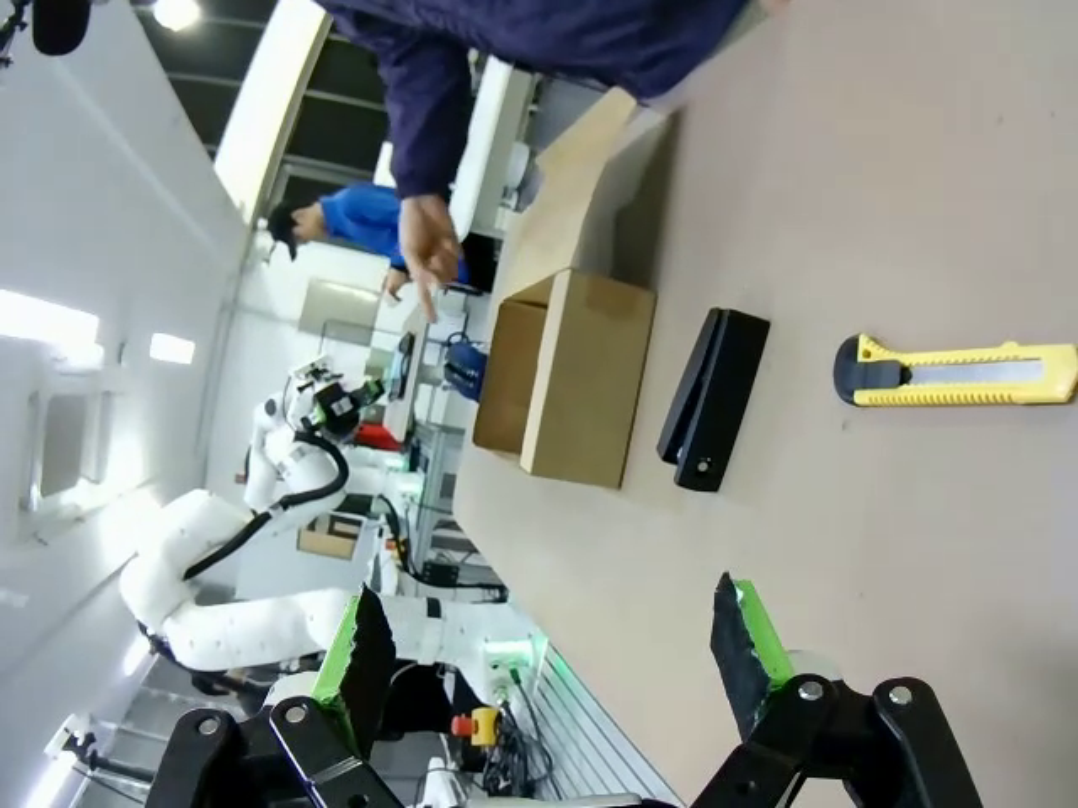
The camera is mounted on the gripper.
**Question:** Whats the length of the black stapler
No need to be exact.
**Answer:** 12 centimeters

**Question:** What distance separates the black stapler from the camera? No need to be exact.
**Answer:** 39 centimeters

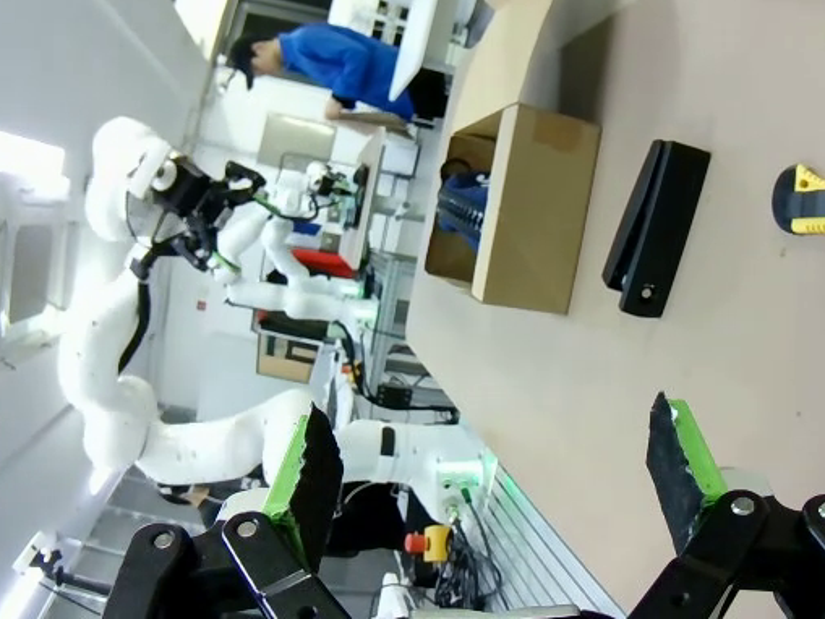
**Question:** What distance separates the box at 537,153 from the camera? No need to be exact.
**Answer:** 52 centimeters

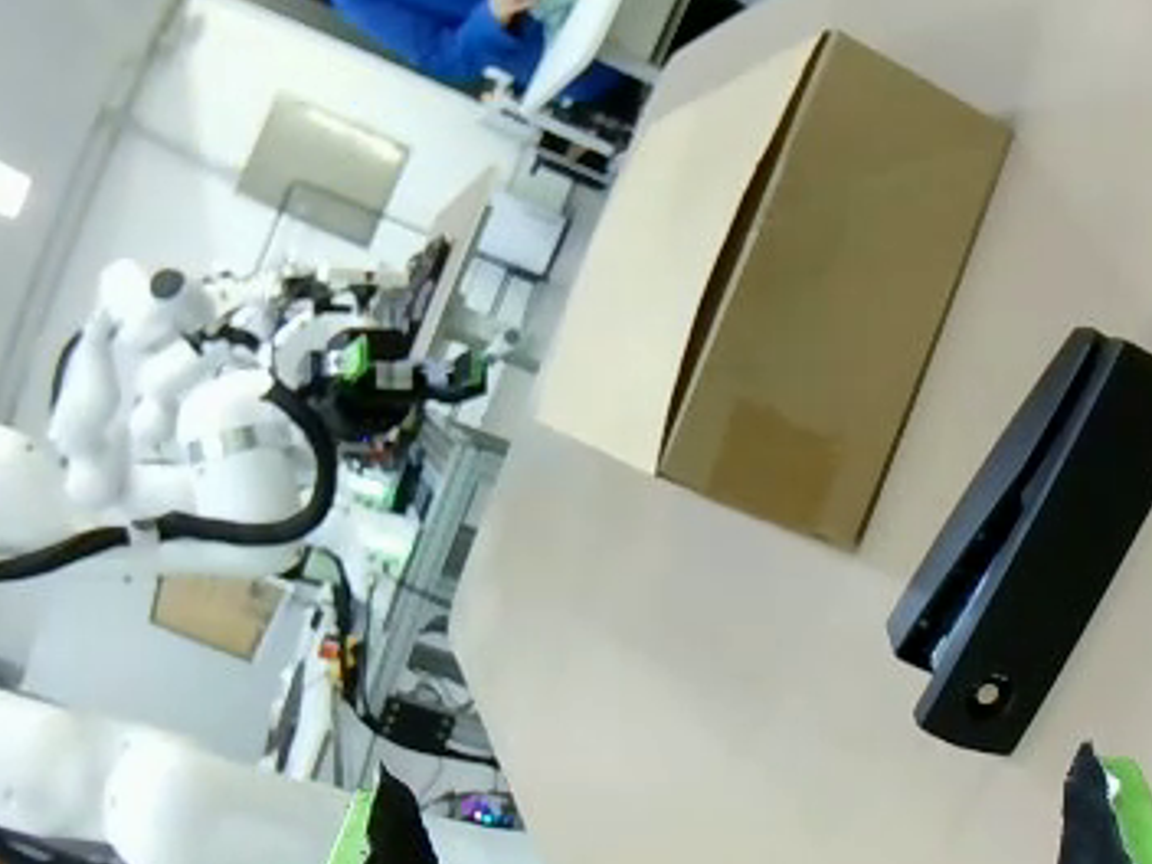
**Question:** What distance separates the box from the camera? No need to be exact.
**Answer:** 44 centimeters

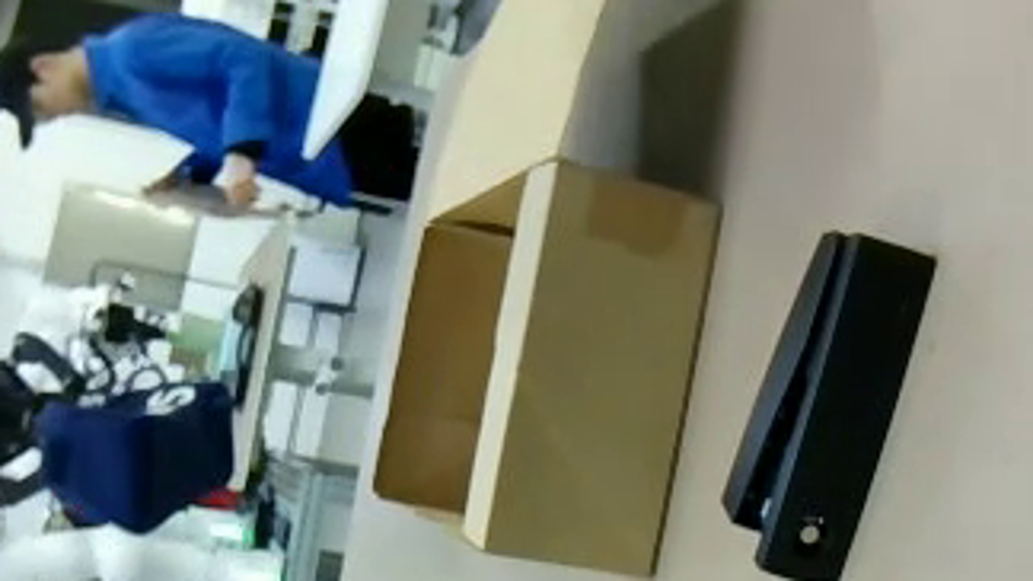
**Question:** What distance separates the box at 543,371 from the camera? No need to be exact.
**Answer:** 52 centimeters

